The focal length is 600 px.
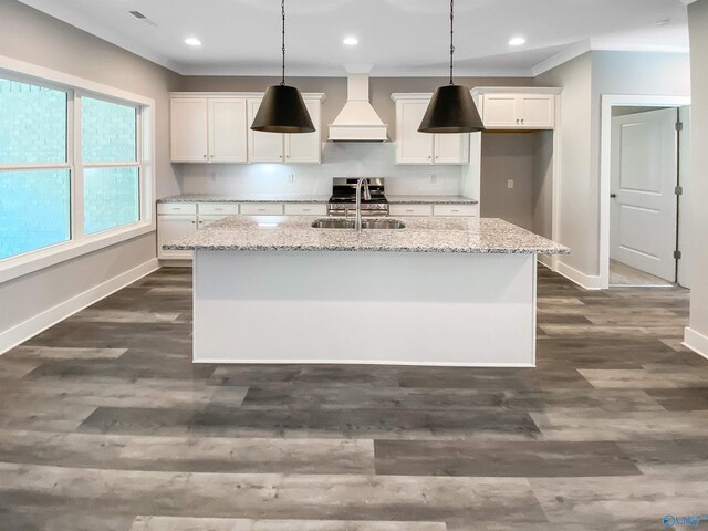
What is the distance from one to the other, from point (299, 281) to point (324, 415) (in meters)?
0.94

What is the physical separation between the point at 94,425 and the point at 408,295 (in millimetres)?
1833

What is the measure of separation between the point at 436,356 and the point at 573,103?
3.95 m

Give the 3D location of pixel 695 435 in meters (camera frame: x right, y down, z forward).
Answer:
(1.56, 0.78, 2.75)

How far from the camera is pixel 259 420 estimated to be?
2.91 meters

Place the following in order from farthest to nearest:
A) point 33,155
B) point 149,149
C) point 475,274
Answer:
1. point 149,149
2. point 33,155
3. point 475,274

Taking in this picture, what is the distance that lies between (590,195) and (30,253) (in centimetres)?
503

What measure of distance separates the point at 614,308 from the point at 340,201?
332 cm

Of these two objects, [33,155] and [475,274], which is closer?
[475,274]

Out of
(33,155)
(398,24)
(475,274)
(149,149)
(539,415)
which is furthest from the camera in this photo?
(149,149)

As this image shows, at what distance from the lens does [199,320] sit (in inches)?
145

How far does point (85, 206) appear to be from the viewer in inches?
213

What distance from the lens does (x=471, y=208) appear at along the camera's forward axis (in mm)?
7020

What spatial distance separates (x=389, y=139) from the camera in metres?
7.56

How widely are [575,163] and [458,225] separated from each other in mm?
2732

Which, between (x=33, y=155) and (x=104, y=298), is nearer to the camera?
(x=33, y=155)

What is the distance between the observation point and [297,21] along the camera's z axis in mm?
5152

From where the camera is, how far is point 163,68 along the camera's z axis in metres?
7.00

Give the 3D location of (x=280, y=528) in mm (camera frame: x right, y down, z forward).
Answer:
(-249, 888, 2031)

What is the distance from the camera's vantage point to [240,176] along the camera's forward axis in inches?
306

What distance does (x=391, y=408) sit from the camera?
3.06 metres

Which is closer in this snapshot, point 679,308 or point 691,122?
point 691,122

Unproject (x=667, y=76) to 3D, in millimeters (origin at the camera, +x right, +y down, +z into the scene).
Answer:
(3049, -1834, 5840)
